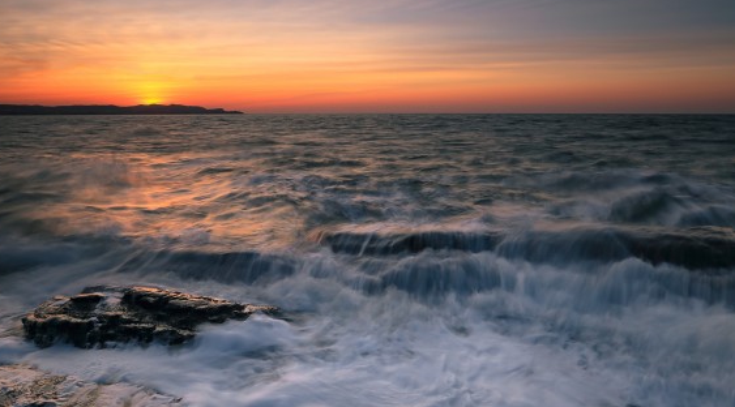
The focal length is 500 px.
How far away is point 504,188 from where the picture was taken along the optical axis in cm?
1422

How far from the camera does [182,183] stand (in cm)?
1768

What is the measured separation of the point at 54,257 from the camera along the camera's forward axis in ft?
30.7

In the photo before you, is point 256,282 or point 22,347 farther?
point 256,282

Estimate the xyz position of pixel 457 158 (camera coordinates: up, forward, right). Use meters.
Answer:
(2.02, 22.24, 4.07)

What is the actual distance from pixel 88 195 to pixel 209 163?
27.0ft

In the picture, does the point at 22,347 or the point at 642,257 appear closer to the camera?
the point at 22,347

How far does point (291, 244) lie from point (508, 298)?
13.7 feet

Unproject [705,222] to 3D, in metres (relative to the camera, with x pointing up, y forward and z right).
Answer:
(-0.38, 9.77, 6.84)

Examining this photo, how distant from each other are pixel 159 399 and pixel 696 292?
21.1 feet

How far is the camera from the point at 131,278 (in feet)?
27.5

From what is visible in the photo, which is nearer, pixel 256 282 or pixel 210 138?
pixel 256 282

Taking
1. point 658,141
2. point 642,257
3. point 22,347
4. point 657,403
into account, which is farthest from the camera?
point 658,141

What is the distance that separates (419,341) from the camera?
5823 mm

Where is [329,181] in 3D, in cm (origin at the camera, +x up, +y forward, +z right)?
(71, 1642, -122)

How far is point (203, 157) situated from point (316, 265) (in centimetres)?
1981

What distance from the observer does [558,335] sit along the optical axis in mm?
5912

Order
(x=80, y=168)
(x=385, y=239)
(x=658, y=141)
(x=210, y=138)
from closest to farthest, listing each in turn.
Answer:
(x=385, y=239), (x=80, y=168), (x=658, y=141), (x=210, y=138)

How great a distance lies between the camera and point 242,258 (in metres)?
8.62

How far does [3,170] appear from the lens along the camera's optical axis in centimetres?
1945

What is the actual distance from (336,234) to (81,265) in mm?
4514

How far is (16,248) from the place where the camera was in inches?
384

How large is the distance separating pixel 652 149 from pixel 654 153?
6.83ft
